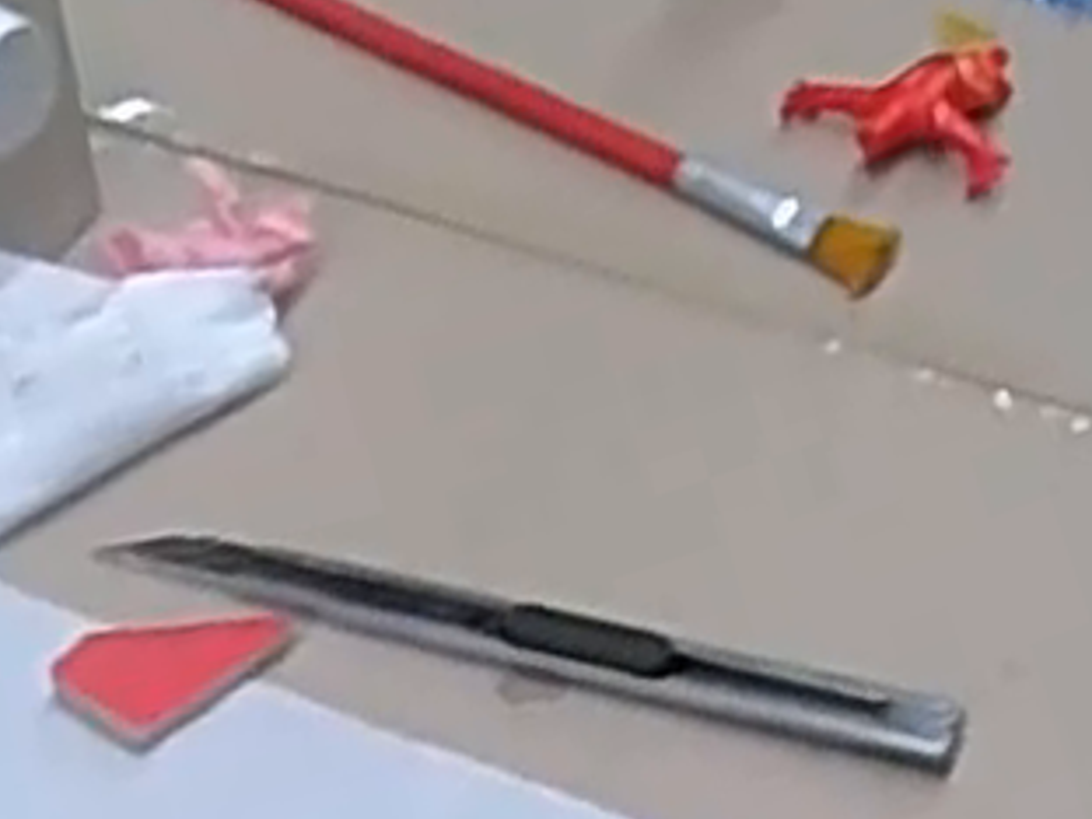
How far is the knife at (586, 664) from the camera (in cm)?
41.7
